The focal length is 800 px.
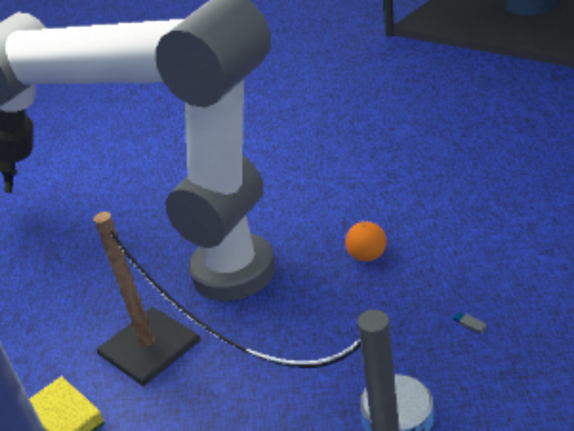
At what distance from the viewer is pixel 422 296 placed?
3.682 ft

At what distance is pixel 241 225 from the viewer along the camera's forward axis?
1.15m

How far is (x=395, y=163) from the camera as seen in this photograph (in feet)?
4.62

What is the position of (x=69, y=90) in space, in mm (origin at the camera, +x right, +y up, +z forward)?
(-506, 290, 1869)

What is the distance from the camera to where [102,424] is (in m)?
1.01

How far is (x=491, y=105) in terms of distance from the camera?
151.5 cm

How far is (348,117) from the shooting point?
156.4 centimetres

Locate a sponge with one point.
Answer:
[65, 414]

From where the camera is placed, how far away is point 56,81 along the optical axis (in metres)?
1.12

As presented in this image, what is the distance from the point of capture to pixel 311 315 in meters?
1.12
